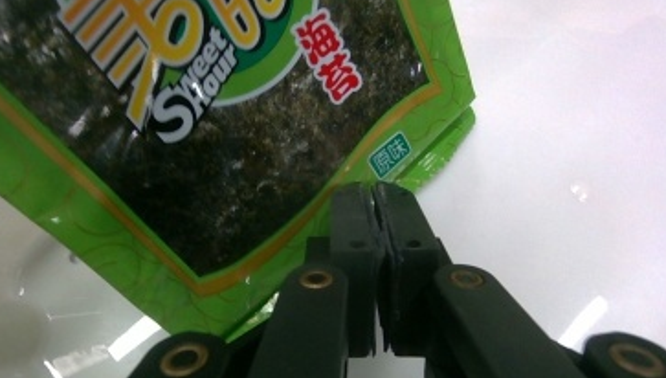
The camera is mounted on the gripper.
Prompt: Is the spot at pixel (547, 329) located more distant from the camera compared to the spot at pixel (290, 244)?
Response: yes

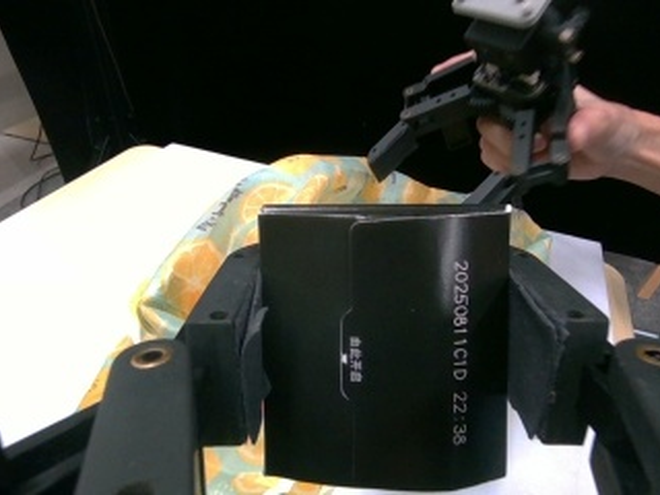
Prompt: Is the spot at pixel (238, 359) located more distant from the camera compared to the spot at pixel (137, 277)?
Response: no

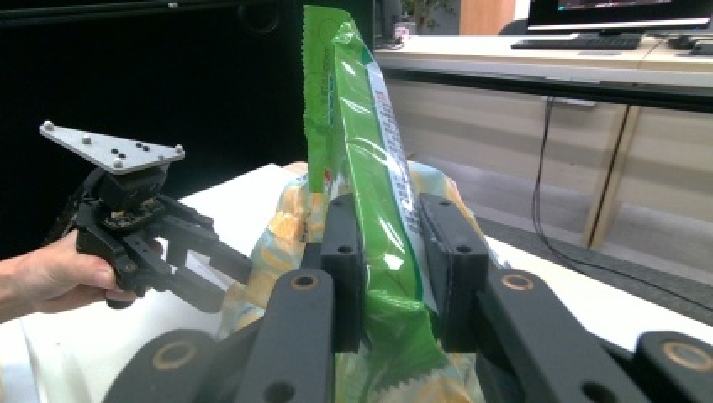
Prompt: Is the spot at pixel (69, 271) located more distant from the camera compared to the spot at pixel (589, 136)?
Response: no

